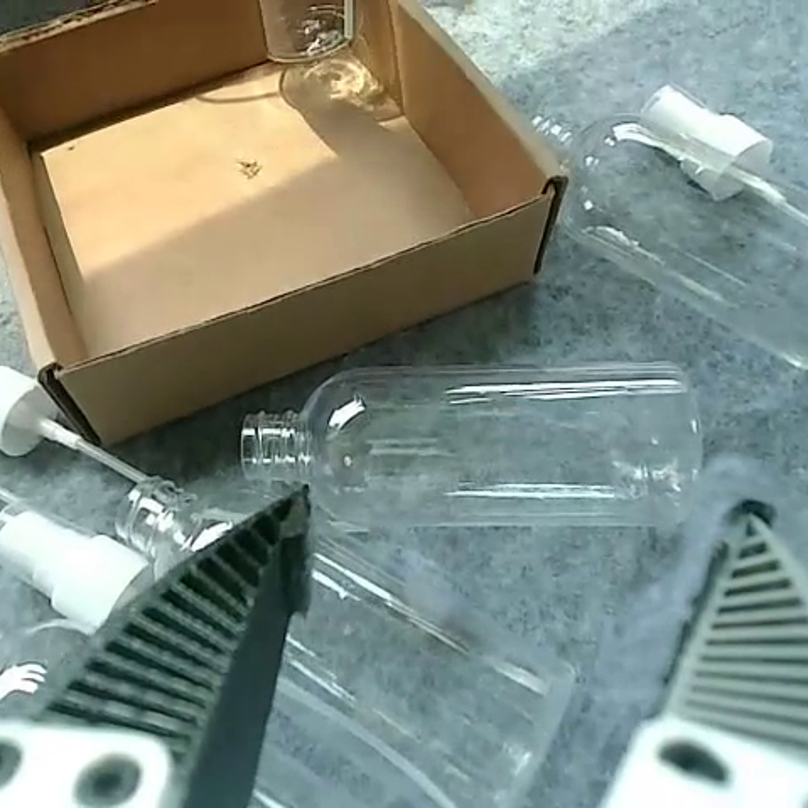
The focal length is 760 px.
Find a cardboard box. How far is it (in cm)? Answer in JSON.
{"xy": [299, 328], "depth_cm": 21.5}
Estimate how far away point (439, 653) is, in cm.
19.2
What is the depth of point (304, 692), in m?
0.190
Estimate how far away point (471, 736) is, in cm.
18.2
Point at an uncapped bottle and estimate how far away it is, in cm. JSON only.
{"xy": [500, 444], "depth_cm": 22.0}
